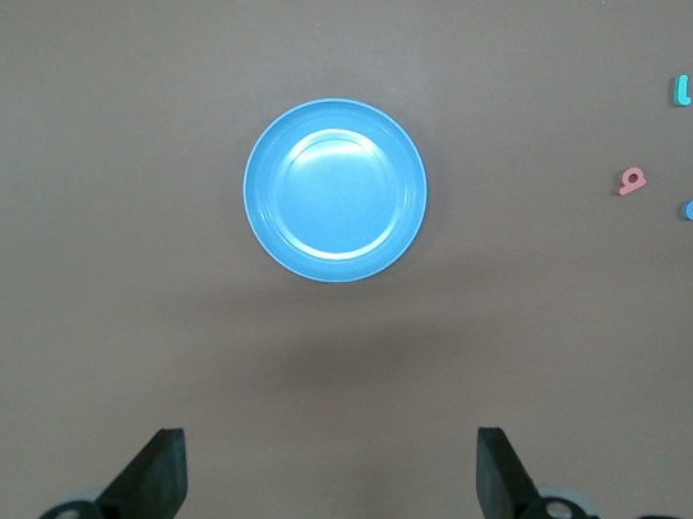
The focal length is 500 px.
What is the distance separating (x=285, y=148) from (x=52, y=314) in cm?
33.3

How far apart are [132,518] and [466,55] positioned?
0.530m

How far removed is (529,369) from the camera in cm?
59.0

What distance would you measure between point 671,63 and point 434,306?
1.243 ft

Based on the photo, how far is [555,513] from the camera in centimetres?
10.2

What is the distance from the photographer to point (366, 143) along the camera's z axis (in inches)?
21.18

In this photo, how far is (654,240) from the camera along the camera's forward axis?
0.563 m

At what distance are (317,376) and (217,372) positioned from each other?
0.386ft

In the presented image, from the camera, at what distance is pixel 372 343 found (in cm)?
58.5

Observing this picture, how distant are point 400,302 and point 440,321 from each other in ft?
0.177

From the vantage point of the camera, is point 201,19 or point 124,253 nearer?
point 201,19

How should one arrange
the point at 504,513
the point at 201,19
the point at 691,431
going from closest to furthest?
the point at 504,513 < the point at 201,19 < the point at 691,431

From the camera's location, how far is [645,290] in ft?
1.881

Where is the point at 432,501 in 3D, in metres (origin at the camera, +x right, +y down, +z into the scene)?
(0.108, 0.305, 0.622)

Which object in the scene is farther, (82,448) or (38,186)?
(82,448)

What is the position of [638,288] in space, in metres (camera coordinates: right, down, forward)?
(0.348, 0.035, 0.573)

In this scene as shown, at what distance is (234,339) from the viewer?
23.04 inches

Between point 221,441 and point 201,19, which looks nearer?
point 201,19

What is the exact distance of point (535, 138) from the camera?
0.543m

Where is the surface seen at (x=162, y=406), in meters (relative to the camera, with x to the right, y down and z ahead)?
(-0.220, 0.175, 0.600)

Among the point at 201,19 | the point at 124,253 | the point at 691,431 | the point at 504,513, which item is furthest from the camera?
the point at 691,431

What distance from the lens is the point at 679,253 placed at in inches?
22.26

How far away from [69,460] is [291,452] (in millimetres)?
270
